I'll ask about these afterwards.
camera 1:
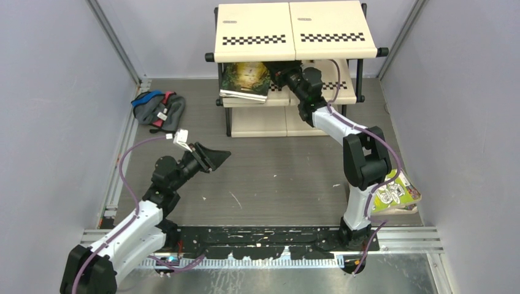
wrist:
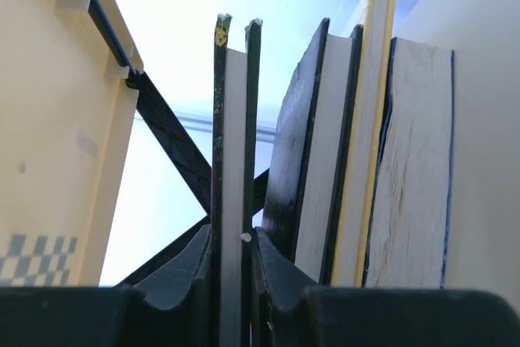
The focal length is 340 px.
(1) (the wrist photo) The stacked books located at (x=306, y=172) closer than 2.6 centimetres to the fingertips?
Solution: No.
